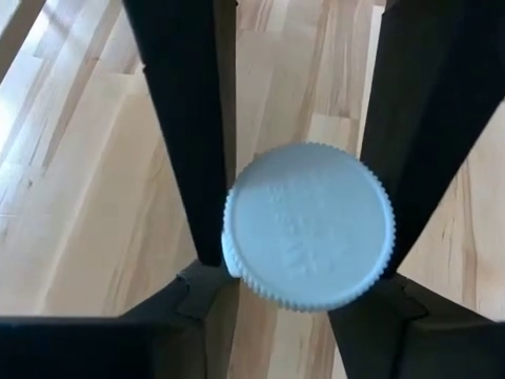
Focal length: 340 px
Q: What's the distance between the gripper's fingertips and the white-capped bottle seen at (308, 226)?
A: 0.050 m.
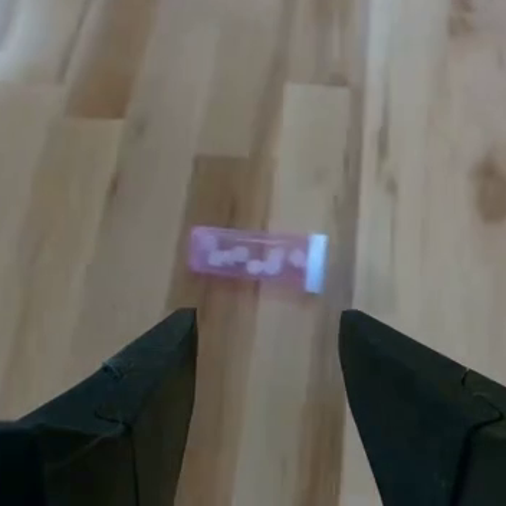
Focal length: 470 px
Q: What's the distance between the gripper's fingertips and the pink bottle?
A: 0.117 m.
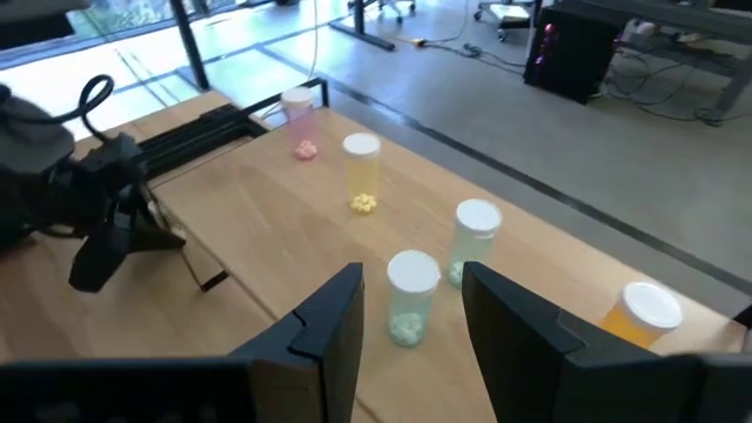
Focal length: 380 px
Q: What's the distance between the gripper's fingertips and the pink bottle seen at (299, 123)?
A: 0.257 m.
